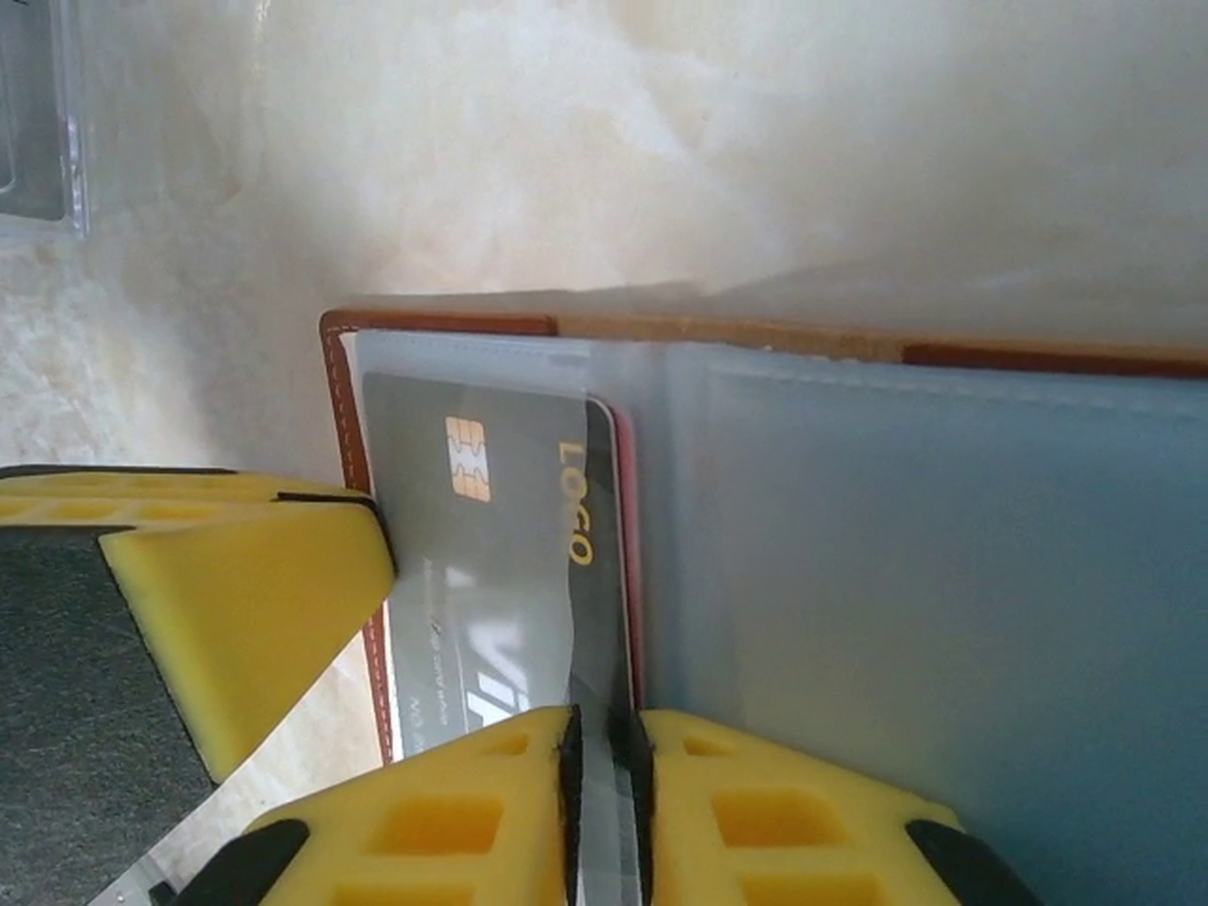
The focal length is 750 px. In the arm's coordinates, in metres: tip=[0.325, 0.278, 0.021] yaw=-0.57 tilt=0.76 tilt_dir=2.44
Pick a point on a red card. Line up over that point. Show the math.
Red card: at (633, 548)
Where the gripper would land: (630, 726)
Error right in the picture ≈ -0.003 m
Error up in the picture ≈ 0.023 m
Picture right, in the arm's axes = (cos(yaw), sin(yaw)) = (cos(-0.57), sin(-0.57)) = (0.842, -0.540)
Picture up, in the arm's axes = (-sin(yaw), cos(yaw)) = (0.540, 0.842)
Move = error right × picture right + error up × picture up = -0.003 × (0.842, -0.540) + 0.023 × (0.540, 0.842) = (0.010, 0.021) m
Goal = tip + move = (0.325, 0.278) + (0.010, 0.021) = (0.335, 0.299) m
Length of the move = √(0.010² + 0.021²) = 0.023 m
Lined up to begin with (within 0.02 m)? 0.023 ≥ 0.02, so no
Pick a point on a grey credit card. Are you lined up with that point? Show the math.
Grey credit card: at (501, 569)
Where the gripper would land: (630, 726)
Error right in the picture ≈ -0.028 m
Error up in the picture ≈ 0.012 m
Picture right, in the arm's axes = (cos(yaw), sin(yaw)) = (cos(-0.57), sin(-0.57)) = (0.842, -0.540)
Picture up, in the arm's axes = (-sin(yaw), cos(yaw)) = (0.540, 0.842)
Move = error right × picture right + error up × picture up = -0.028 × (0.842, -0.540) + 0.012 × (0.540, 0.842) = (-0.017, 0.025) m
Goal = tip + move = (0.325, 0.278) + (-0.017, 0.025) = (0.308, 0.303) m
Length of the move = √((-0.017)² + 0.025²) = 0.030 m
Lined up (within 0.02 m)? 0.030 ≥ 0.02, so no
